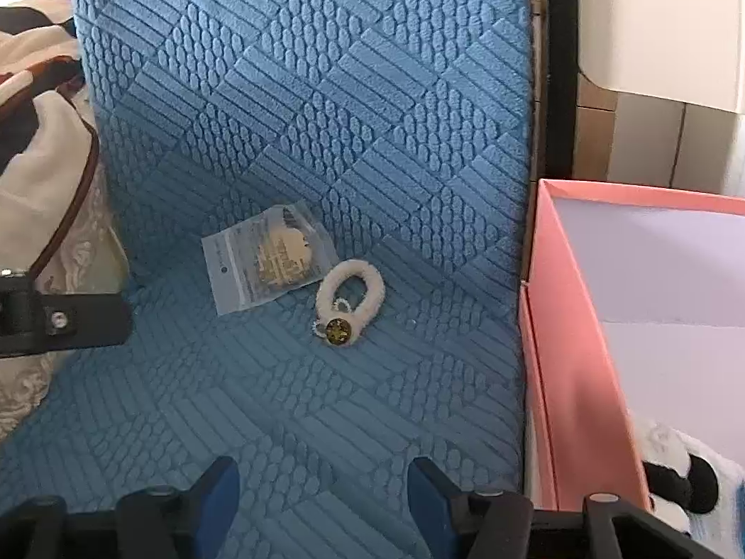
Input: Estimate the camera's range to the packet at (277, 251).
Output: I'd say 42.8 centimeters.
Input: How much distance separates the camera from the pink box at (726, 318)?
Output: 33.6 centimeters or so.
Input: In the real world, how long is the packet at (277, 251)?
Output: 11.0 centimeters, roughly.
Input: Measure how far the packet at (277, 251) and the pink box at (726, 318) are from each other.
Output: About 38.4 centimeters.
